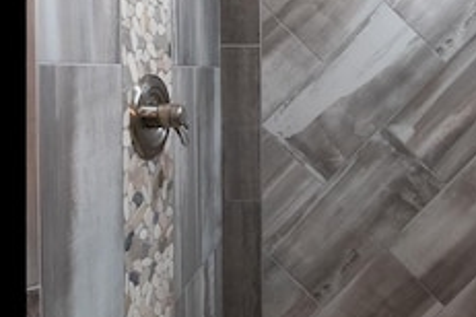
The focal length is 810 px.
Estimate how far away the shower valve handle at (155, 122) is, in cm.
151.5
